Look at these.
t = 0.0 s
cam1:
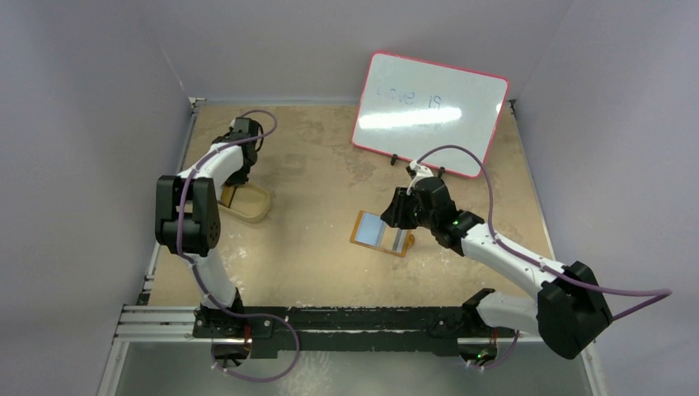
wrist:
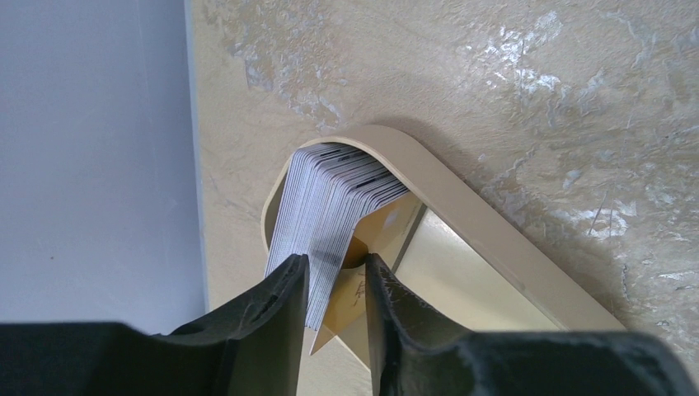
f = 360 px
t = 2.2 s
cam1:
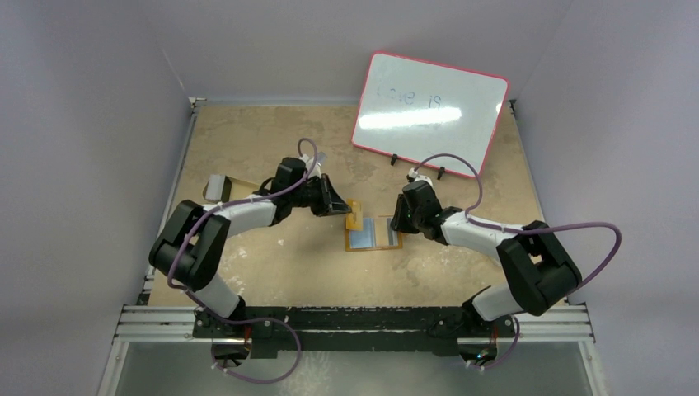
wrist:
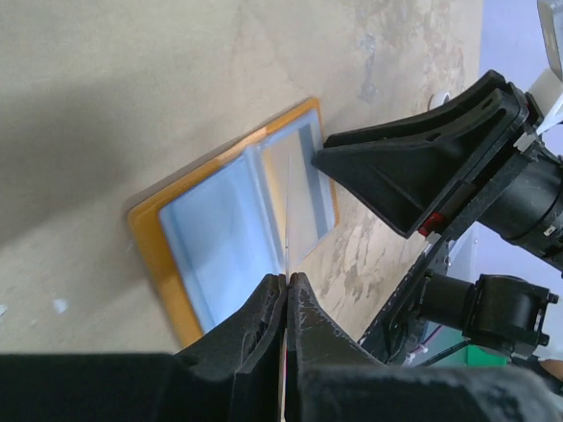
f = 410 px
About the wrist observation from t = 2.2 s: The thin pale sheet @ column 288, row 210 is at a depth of 28.0 cm.
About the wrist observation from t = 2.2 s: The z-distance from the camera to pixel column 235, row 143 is 23.3 cm.
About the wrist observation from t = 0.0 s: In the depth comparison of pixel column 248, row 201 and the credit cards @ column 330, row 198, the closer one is the credit cards @ column 330, row 198.
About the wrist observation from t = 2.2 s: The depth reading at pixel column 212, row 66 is 21.0 cm.
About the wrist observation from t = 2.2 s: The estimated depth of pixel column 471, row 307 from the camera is 47.1 cm.
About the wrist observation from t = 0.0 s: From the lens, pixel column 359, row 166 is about 14.5 cm away.
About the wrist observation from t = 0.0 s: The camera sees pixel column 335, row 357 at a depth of 27.2 cm.
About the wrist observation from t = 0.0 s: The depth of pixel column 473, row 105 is 15.4 cm.
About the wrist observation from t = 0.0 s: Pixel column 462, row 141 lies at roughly 16.3 cm from the camera.
